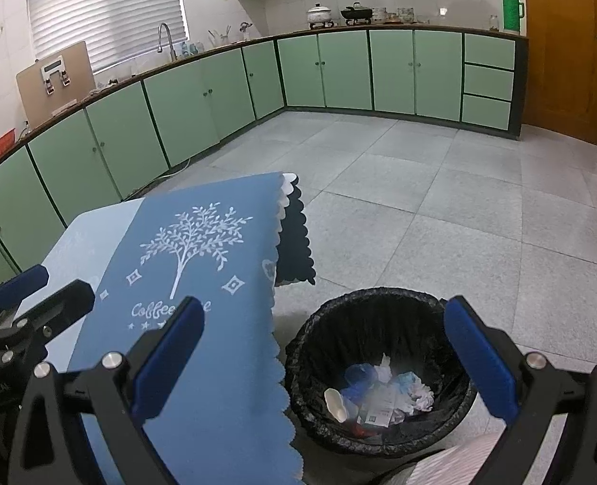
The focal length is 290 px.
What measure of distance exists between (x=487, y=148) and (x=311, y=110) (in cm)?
160.8

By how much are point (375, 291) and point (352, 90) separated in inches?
81.47

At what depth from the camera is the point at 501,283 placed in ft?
2.677

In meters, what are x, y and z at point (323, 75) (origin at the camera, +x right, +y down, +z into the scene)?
(0.188, -1.405, 2.166)

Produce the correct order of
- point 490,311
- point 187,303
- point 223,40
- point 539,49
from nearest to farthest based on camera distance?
point 187,303 < point 490,311 < point 539,49 < point 223,40

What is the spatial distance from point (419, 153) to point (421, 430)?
1547 millimetres

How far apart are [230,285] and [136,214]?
0.347m

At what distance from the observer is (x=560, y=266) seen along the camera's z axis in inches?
30.55

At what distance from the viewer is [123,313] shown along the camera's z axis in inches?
14.03

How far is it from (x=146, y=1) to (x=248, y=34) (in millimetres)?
1212

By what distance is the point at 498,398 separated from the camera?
6.2cm

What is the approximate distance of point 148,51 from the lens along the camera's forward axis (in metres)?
1.789

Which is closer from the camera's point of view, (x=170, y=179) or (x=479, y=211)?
(x=479, y=211)

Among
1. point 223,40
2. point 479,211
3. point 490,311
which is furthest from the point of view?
point 223,40

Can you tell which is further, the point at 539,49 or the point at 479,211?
the point at 539,49

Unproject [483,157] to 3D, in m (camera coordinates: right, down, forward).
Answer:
(1.107, -0.499, 1.442)

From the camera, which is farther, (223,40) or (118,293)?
(223,40)

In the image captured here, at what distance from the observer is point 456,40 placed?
137.1cm

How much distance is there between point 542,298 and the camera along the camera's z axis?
0.718 m

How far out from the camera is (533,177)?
1.204 meters

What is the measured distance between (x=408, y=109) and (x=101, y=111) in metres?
2.150

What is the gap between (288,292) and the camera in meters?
0.996

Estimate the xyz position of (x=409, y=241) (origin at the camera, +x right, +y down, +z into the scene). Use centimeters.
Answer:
(42.5, 0.0, 106.8)
